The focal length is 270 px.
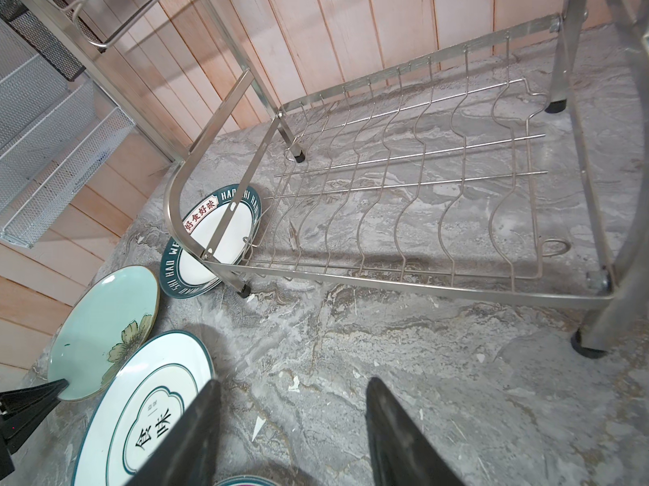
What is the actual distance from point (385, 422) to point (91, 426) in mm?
412

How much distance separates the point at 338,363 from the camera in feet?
0.848

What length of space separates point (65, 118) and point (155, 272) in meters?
0.362

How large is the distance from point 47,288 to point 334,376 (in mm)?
688

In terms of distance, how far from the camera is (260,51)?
0.494 meters

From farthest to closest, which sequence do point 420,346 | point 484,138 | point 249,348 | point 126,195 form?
point 126,195
point 484,138
point 249,348
point 420,346

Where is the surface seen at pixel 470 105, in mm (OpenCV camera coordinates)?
(181, -162, 363)

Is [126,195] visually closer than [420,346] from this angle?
No

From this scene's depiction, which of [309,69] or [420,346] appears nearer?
[420,346]

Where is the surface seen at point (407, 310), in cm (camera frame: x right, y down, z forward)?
(7.4, 5.7, 25.9)

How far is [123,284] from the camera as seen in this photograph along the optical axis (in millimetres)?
451

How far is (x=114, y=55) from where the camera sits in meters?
0.588

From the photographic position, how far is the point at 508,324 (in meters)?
0.225

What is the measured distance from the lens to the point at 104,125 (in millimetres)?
558

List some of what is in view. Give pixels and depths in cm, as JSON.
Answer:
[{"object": "dish rack", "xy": [407, 176], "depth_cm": 34.2}]

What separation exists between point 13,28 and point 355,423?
76.2 centimetres

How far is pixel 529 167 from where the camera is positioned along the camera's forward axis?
26.7cm

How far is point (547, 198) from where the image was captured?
0.263m
